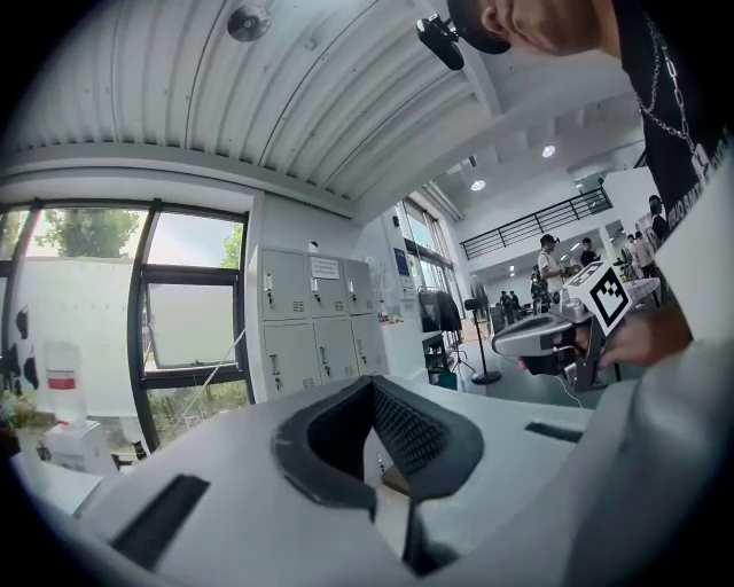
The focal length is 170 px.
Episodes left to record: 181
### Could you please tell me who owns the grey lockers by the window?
Sorry, the photo can't show that.

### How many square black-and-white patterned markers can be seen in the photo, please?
There is one square black-and-white patterned marker.

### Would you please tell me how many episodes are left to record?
There are 181 episodes left to record.

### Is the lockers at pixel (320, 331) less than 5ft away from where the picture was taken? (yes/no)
Yes

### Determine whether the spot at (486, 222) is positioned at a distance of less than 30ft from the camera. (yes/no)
Yes

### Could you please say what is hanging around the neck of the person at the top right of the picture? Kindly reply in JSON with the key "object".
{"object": "chain necklace"}

